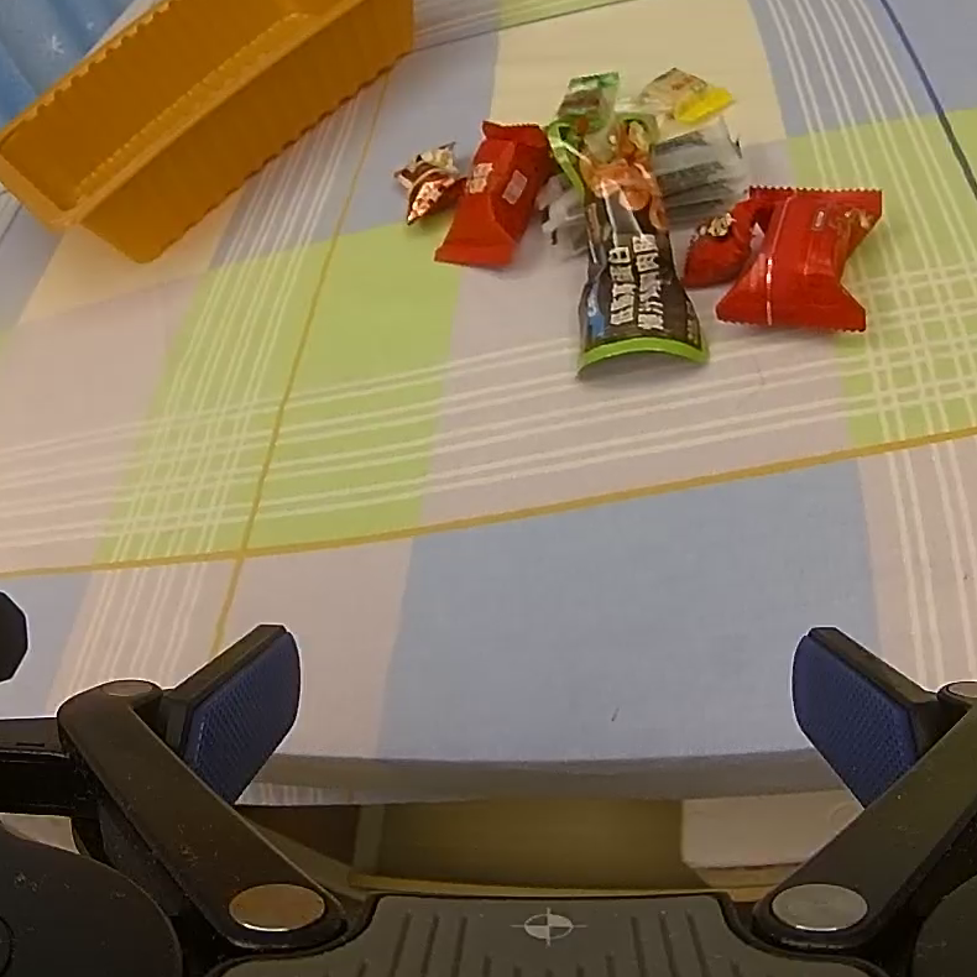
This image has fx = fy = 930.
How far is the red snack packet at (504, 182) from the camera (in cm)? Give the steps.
Real size ≈ 6.5 cm
Endpoints: (474, 265), (527, 124)
Apparent size = √((527 - 474)² + (265 - 124)²) = 151 px
Distance = focal length · real size / apparent size = 930 · 6.5 / 151 = 40.0 cm
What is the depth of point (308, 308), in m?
0.407
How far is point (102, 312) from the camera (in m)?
0.461
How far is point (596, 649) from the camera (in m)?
0.267
